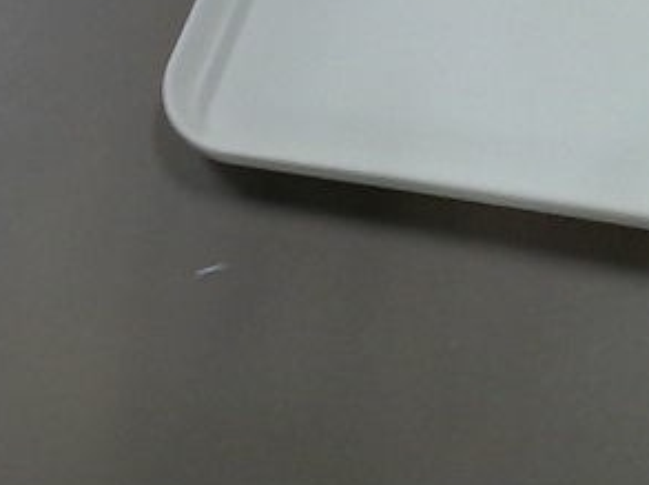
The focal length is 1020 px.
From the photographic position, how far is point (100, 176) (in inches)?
14.21

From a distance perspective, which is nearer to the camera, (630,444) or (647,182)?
(630,444)

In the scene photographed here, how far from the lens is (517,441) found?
29.1 centimetres

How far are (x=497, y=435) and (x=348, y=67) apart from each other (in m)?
0.14

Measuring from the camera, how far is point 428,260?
0.32 metres

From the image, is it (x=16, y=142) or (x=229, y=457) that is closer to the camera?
(x=229, y=457)

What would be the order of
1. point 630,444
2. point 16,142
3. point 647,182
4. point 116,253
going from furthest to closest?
point 16,142, point 116,253, point 647,182, point 630,444

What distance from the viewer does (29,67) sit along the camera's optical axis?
39.3 cm

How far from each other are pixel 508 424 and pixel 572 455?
19mm

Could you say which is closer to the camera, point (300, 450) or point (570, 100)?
point (300, 450)

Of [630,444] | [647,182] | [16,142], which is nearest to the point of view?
[630,444]

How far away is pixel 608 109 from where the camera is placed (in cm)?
33.5

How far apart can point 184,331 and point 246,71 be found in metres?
0.10

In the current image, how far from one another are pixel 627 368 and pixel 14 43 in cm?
25.9

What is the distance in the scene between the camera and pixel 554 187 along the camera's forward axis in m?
0.33

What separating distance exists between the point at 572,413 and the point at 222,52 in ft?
0.58

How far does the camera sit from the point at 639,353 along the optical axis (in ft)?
0.97

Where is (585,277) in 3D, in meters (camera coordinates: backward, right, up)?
(-0.310, 0.075, -0.011)

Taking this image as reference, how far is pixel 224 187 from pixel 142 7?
0.09m

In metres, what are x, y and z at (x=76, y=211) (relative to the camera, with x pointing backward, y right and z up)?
(-0.356, -0.087, 0.011)

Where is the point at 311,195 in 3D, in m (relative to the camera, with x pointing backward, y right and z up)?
(-0.341, -0.005, 0.015)

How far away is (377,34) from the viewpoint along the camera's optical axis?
0.37m

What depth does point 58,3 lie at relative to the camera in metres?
0.41
